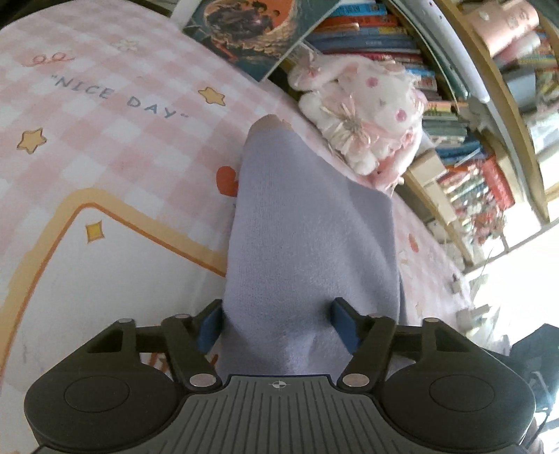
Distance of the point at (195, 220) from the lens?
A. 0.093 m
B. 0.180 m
B.

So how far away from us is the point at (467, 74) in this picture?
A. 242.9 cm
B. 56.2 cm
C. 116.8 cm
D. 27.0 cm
D.

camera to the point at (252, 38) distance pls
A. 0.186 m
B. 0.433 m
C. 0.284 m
C.

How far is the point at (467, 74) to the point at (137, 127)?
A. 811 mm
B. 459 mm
B.

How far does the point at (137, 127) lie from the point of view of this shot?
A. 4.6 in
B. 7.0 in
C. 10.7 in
B.

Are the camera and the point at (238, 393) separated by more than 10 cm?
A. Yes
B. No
B.

